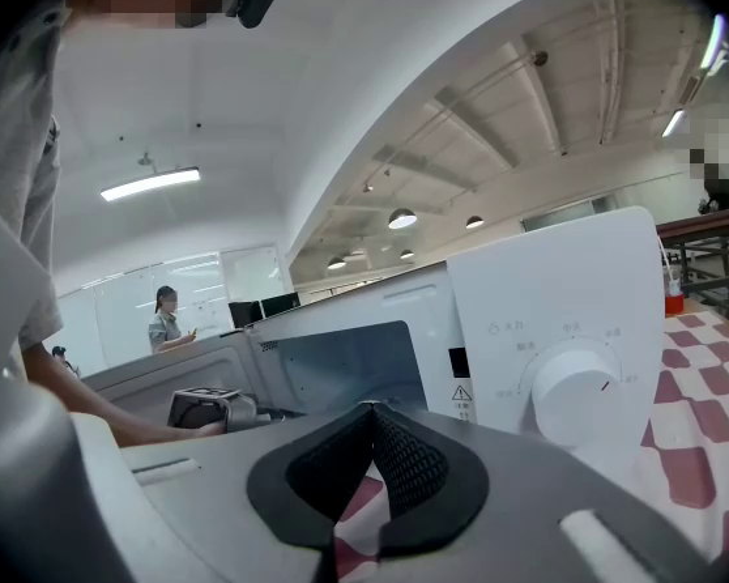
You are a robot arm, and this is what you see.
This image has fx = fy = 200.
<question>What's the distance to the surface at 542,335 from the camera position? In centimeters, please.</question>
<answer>~6.2 centimeters</answer>
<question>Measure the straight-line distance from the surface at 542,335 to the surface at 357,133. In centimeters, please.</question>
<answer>~178.8 centimeters</answer>
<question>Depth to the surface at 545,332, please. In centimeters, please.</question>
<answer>~6.2 centimeters</answer>
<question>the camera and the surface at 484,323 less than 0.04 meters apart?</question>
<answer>nope</answer>
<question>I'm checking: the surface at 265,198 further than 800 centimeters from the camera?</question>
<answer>nope</answer>
